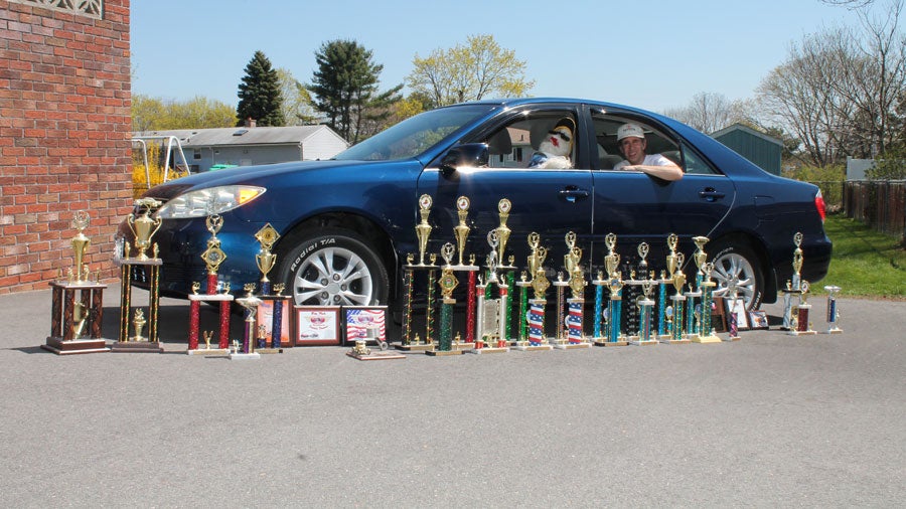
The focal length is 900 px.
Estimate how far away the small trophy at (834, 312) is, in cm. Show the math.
Edge pixels: (831, 285), (834, 333)
Actual span ≈ 38.0 cm
Span in pixels = √((834 − 831)² + (333 − 285)²) = 48 px
Distance = focal length × actual span / span in pixels = 900 × 38.0 / 48 = 712.5 cm
